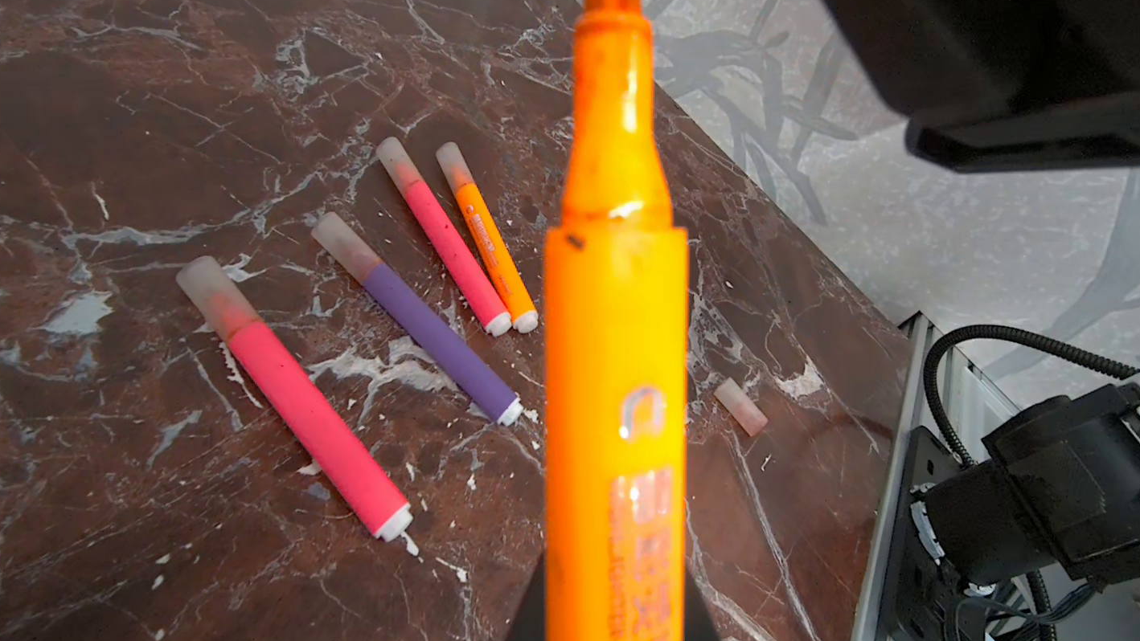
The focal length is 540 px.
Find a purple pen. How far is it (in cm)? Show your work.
Location: (423, 321)
Opposite edges: (319, 220), (515, 418)
Size in the image = √((515 - 319)² + (418 - 220)²) = 279 px
Actual size ≈ 13.4 cm
Depth = focal length × actual size / size in the image = 540 × 13.4 / 279 = 25.9 cm
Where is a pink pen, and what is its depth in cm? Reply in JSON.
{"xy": [297, 408], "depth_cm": 21.1}
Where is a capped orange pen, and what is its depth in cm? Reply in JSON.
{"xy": [490, 242], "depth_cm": 32.1}
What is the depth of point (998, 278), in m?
0.600
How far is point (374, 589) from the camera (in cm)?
19.9
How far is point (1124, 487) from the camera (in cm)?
27.8
